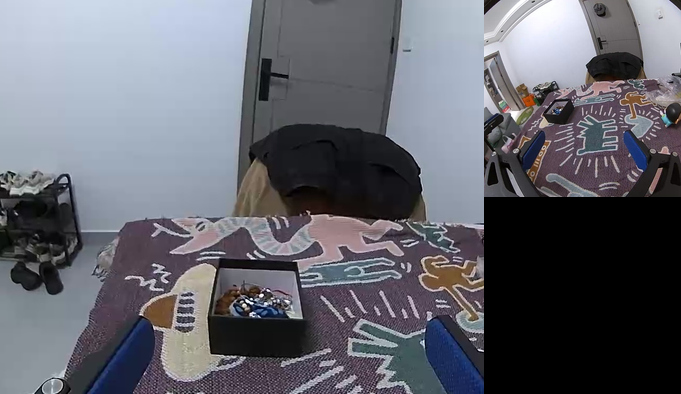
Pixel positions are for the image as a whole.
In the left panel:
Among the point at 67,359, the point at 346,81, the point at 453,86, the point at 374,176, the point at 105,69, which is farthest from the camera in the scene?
the point at 346,81

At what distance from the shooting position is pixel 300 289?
375 mm

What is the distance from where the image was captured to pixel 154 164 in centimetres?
183.4

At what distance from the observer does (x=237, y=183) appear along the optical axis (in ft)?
6.370

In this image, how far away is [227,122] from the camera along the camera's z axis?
5.899 ft

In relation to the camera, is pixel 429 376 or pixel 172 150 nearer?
pixel 429 376

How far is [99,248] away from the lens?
6.399ft

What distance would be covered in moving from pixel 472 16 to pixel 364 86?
831 mm

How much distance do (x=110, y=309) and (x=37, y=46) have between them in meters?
1.831

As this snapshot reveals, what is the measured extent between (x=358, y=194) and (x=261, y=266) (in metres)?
0.507

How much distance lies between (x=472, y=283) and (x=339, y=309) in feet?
0.923

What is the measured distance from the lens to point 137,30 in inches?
61.00

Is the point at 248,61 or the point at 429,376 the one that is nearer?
the point at 429,376

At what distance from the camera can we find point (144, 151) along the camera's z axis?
1.802 metres

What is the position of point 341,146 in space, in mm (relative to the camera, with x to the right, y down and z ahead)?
(271, -141, 859)

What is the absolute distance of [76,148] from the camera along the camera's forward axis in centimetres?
173.5

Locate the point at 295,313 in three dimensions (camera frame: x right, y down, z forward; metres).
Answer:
(0.064, 0.145, 0.383)
